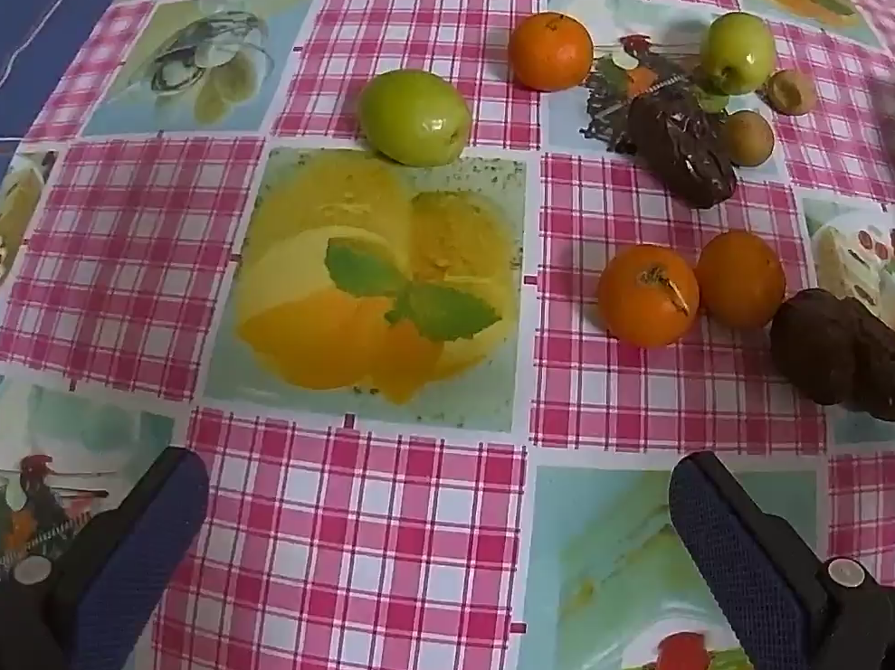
will need to grip the green fruit seen at <414, 116>, how wide is it
Use inches. Tell me briefly. Answer: To grasp the green fruit seen at <414, 116>, the gripper must open about 1.8in.
From where this photo was taken, how far away is the green fruit seen at <414, 116> in inches? Tell me briefly. Answer: From the viewpoint of this photo, the green fruit seen at <414, 116> is 7.9in away.
